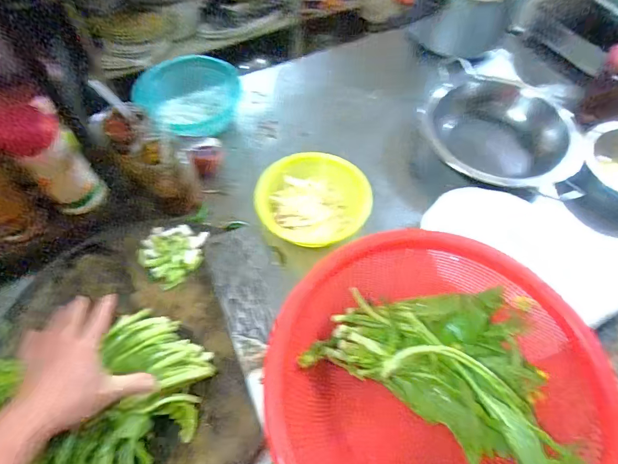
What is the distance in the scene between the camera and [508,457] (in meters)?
0.476

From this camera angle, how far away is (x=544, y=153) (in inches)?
28.86

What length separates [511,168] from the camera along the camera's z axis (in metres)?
0.784

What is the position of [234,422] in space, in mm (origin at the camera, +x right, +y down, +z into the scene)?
(-93, 237, 488)

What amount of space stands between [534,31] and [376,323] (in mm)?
864

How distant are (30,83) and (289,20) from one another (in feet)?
4.903

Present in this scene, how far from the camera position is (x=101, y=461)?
406mm

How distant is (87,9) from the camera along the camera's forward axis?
4.287 feet

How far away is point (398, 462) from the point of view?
0.508m

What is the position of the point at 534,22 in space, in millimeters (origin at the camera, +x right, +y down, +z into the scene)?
(544, -505, 943)

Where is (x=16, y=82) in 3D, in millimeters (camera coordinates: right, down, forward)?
(-336, -172, 449)

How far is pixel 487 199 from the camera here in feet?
3.576

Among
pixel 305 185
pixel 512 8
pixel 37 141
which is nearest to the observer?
pixel 37 141

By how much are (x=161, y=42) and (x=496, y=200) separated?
135.6 centimetres

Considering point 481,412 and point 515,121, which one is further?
point 515,121

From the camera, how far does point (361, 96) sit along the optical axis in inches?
35.08

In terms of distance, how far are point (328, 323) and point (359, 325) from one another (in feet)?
0.159

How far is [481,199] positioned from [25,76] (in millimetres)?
1042

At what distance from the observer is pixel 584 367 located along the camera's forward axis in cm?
44.1

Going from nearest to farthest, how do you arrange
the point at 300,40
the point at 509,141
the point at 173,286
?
the point at 173,286 < the point at 509,141 < the point at 300,40

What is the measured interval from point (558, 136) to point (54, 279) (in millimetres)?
877

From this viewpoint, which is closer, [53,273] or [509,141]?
[53,273]

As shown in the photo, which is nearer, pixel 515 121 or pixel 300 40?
pixel 515 121
